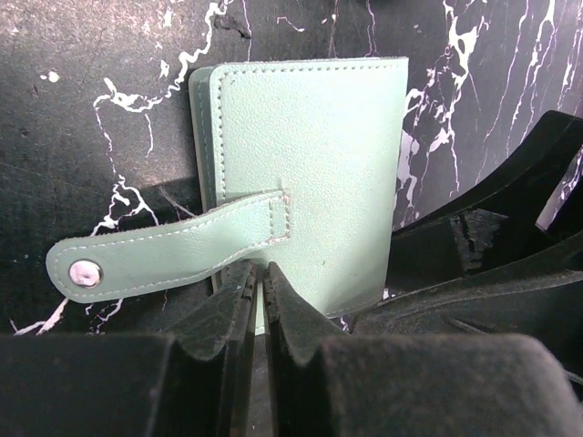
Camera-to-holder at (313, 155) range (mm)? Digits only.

141

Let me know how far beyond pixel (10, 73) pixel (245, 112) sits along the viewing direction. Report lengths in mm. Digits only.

30

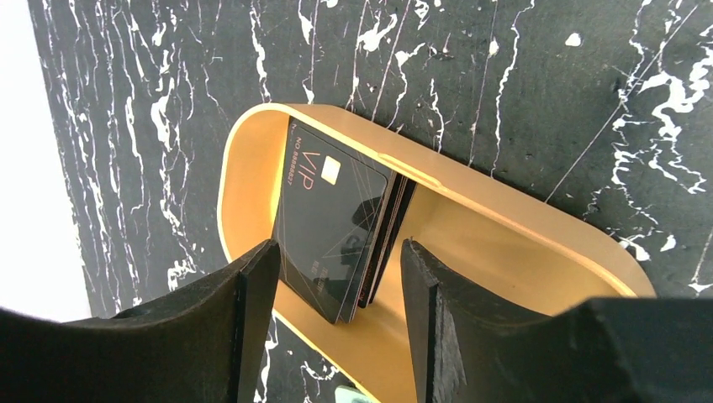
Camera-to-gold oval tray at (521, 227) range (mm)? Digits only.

107

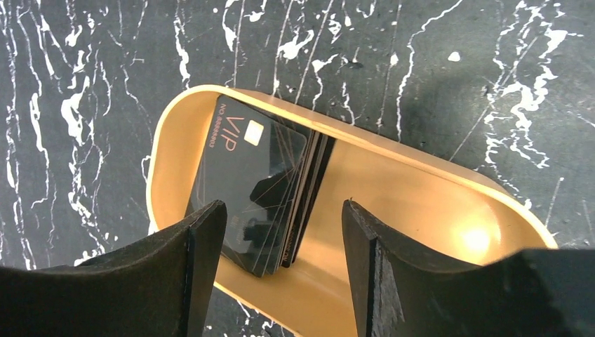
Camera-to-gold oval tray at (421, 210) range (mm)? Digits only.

152

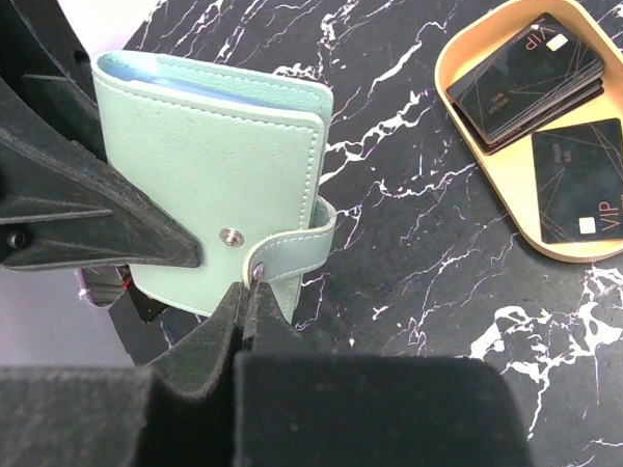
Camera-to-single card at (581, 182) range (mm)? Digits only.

328

